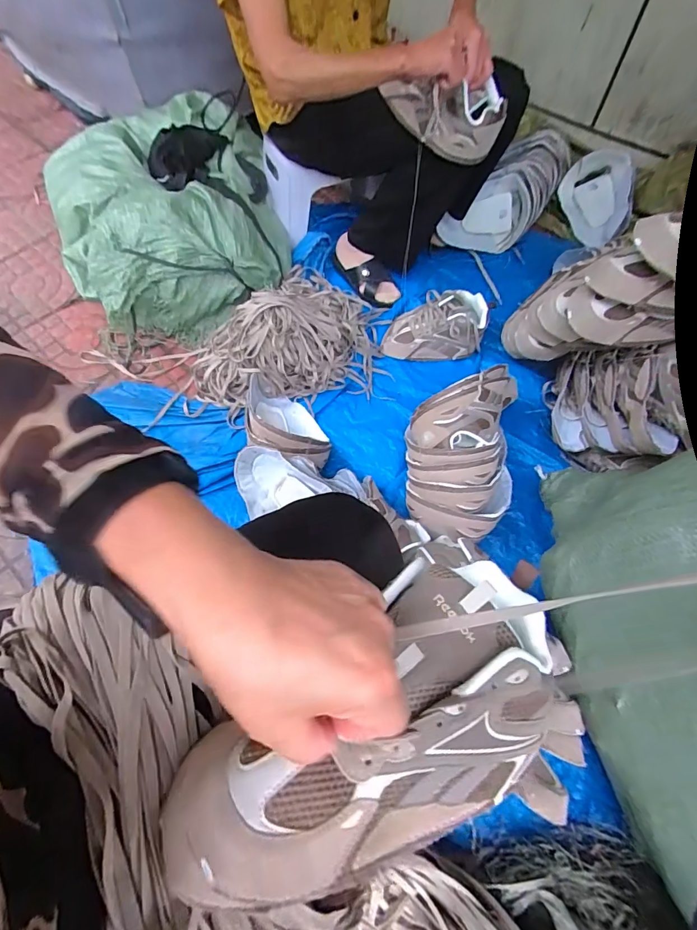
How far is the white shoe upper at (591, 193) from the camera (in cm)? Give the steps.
Endpoints: (596, 150), (595, 249)
Real size ≈ 25.6 cm
Apparent size = √((596 - 595)² + (249 - 150)²) = 99 px
Focal length ≈ 420 px
Depth = focal length · real size / apparent size = 420 · 25.6 / 99 = 108.6 cm
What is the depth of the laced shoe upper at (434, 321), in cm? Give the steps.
Endpoints: (386, 330), (486, 328)
Real size ≈ 22.8 cm
Apparent size = √((486 - 386)² + (330 - 328)²) = 100 px
Depth = focal length · real size / apparent size = 420 · 22.8 / 100 = 95.8 cm
